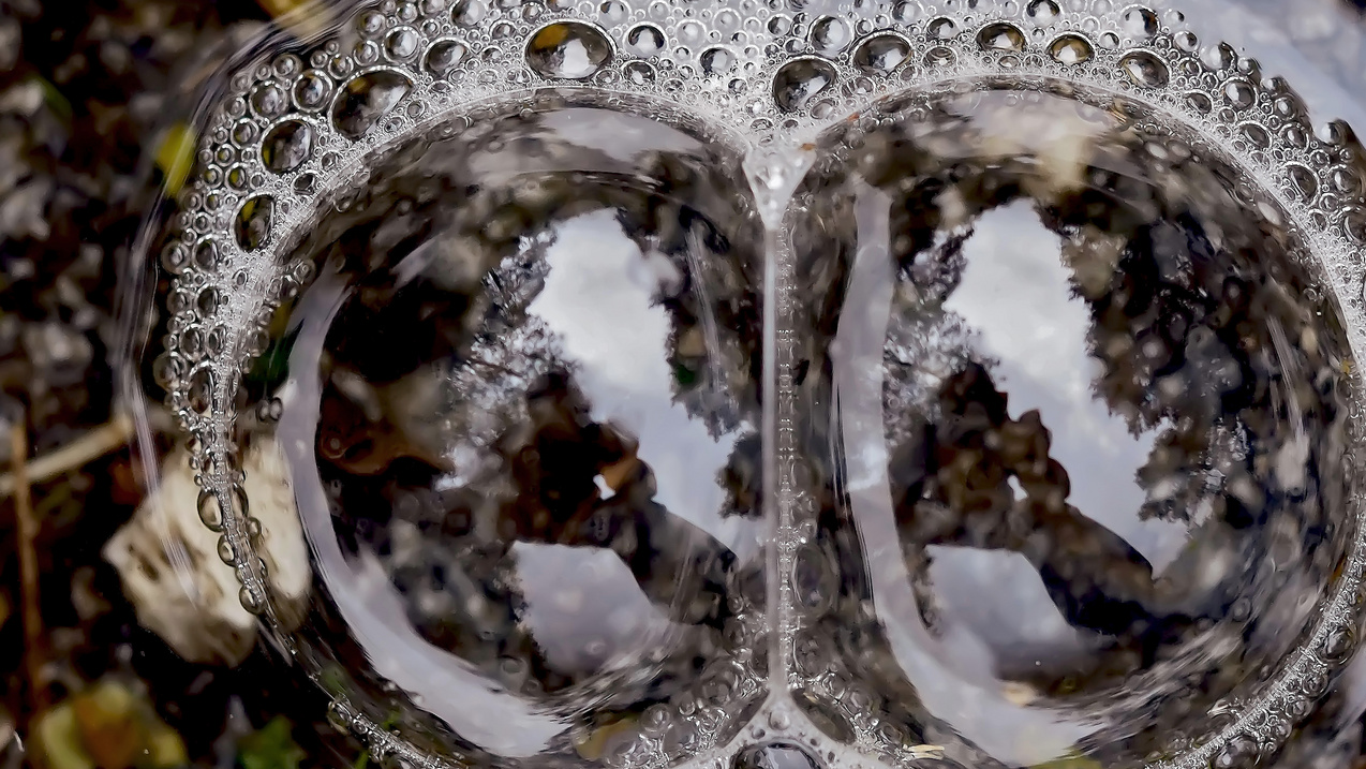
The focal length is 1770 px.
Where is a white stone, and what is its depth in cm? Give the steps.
Position in the image: (197, 568)
Endpoints: (151, 629), (288, 469)
Size in pixels = √((288 − 151)² + (629 − 469)²) = 211 px
Actual size ≈ 1.2 cm
Depth = focal length × actual size ÷ size in pixels = 1770 × 1.2 ÷ 211 = 10.1 cm
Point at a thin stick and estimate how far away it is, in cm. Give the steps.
Position in the image: (28, 573)
Endpoints: (18, 423), (38, 711)
Size in pixels = √((38 − 18)² + (711 − 423)²) = 289 px
Actual size ≈ 1.6 cm
Depth = focal length × actual size ÷ size in pixels = 1770 × 1.6 ÷ 289 = 9.8 cm
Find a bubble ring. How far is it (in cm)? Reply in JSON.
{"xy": [773, 112], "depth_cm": 9.9}
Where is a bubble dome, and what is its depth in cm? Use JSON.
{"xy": [823, 398], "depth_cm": 9.4}
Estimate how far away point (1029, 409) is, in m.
0.091
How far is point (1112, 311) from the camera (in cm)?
9.1
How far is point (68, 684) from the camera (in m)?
0.097
